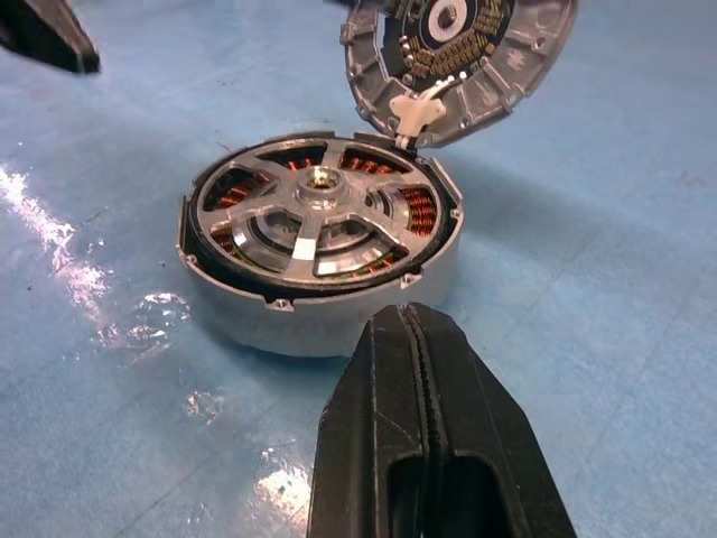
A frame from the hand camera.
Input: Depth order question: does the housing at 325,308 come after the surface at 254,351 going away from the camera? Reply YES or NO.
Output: NO
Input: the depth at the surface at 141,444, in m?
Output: approximately 0.130 m
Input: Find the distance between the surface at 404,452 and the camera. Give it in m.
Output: approximately 0.060 m
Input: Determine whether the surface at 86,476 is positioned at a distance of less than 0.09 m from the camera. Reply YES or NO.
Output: NO
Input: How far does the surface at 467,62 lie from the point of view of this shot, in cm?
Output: approximately 15.5 cm
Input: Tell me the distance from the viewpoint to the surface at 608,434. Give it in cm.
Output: approximately 12.7 cm
